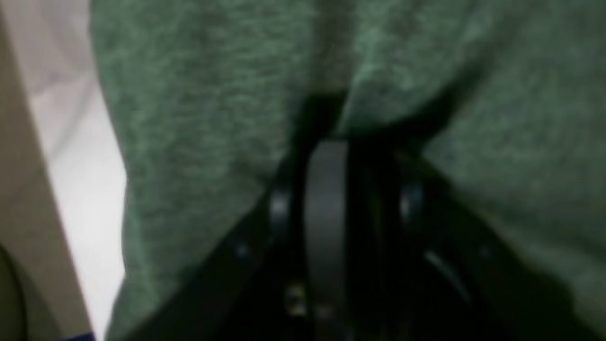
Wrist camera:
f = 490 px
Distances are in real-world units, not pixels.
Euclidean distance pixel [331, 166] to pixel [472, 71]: 1.7 inches
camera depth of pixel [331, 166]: 3.8 inches
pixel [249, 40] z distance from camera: 5.0 inches
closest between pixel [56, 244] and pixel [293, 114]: pixel [293, 114]
